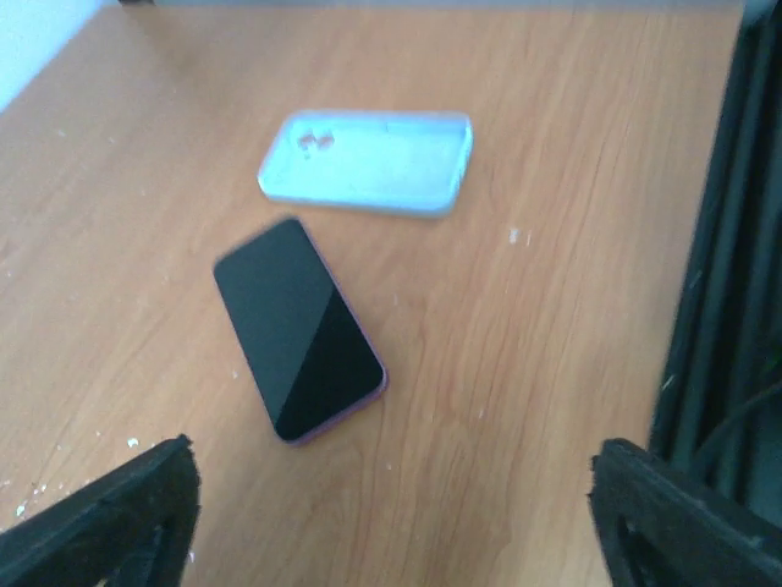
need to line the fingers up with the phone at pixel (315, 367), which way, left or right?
From what I can see, left.
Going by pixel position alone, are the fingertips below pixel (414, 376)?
Yes.
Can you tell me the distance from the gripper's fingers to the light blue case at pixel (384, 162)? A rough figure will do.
Something like 273 mm.
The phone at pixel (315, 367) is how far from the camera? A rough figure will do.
About 273 mm.
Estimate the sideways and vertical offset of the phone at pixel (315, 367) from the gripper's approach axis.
It's 44 mm left and 80 mm down in the gripper's frame.
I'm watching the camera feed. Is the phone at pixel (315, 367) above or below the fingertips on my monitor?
The phone at pixel (315, 367) appears above the fingertips in the image.
